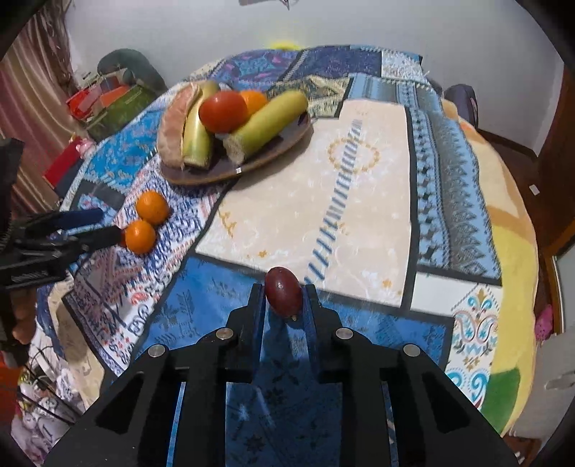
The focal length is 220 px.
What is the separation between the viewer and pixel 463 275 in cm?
12.1

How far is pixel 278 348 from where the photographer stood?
0.129m

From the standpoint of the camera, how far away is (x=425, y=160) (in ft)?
0.597

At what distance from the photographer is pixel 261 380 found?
0.119m

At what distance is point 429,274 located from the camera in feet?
0.425

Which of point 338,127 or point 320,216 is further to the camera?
point 338,127

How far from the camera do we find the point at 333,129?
231 mm

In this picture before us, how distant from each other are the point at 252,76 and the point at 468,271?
21.14 inches

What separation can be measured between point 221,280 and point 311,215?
8.5 centimetres

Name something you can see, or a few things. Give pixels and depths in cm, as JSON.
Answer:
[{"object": "dark red grape", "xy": [283, 291], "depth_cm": 11.4}, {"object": "patchwork cloth", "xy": [359, 186], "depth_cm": 18.4}]

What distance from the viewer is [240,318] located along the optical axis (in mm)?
86

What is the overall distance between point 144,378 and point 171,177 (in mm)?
211

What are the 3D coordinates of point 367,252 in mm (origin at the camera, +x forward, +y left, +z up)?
(150, -61, -10)

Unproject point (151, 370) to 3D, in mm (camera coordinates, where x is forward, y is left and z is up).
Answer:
(51, 40, -41)

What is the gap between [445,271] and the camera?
0.127 meters

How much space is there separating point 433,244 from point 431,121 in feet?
0.626

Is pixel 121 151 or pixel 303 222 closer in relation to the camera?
pixel 303 222
